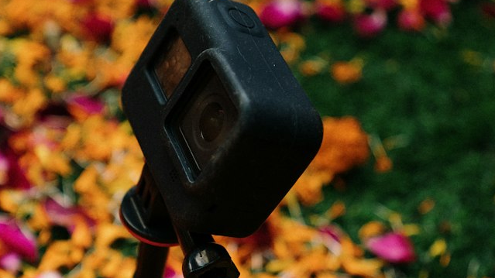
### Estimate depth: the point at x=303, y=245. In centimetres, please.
The camera is 53.8 cm from the point at x=303, y=245.

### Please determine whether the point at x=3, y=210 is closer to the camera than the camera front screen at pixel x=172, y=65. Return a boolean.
False

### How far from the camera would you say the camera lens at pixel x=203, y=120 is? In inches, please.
Roughly 12.3 in.

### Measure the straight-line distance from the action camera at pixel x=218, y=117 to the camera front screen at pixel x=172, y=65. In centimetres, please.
Somewhere around 3.3 cm.

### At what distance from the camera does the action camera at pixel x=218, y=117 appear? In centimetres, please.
About 30.7 cm from the camera.

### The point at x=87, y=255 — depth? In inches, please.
The camera is 20.5 in from the point at x=87, y=255.

